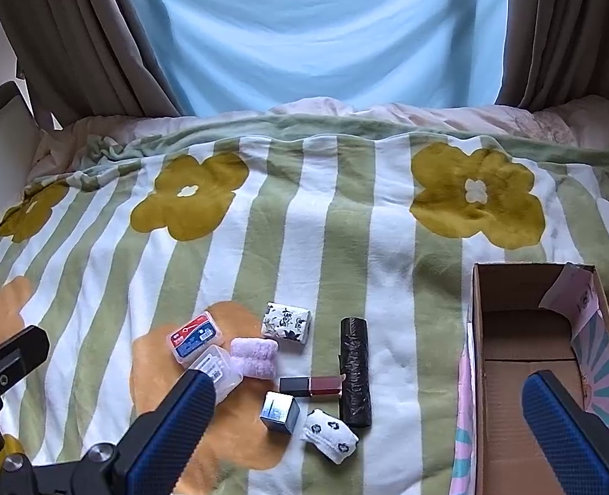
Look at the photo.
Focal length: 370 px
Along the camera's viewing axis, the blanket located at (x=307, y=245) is 57.8 cm out.
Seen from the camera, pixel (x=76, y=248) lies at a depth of 68.8 cm.
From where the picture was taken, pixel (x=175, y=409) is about 9.4 cm away.
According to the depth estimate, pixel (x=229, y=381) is 44.1 cm from the camera.
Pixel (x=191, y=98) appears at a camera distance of 114.1 cm.
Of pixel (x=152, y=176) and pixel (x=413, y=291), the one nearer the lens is pixel (x=413, y=291).
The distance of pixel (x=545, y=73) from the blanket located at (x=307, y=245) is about 74.2 cm.
